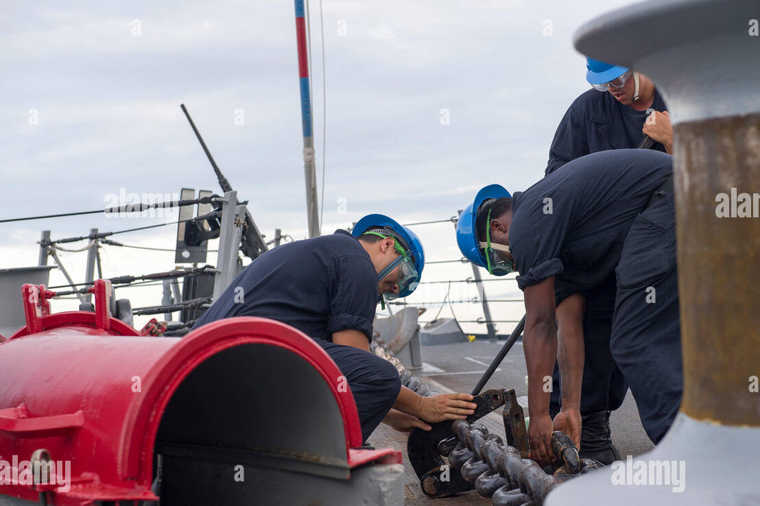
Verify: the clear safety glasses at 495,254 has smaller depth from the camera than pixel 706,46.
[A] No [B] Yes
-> A
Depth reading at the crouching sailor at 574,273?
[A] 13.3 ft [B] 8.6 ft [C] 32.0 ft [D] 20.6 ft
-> A
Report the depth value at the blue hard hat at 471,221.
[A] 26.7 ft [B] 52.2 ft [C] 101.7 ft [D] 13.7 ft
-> D
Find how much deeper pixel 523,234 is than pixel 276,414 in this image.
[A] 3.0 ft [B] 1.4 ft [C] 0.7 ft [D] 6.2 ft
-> A
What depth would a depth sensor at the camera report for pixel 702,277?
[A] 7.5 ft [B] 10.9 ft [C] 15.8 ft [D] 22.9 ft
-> A
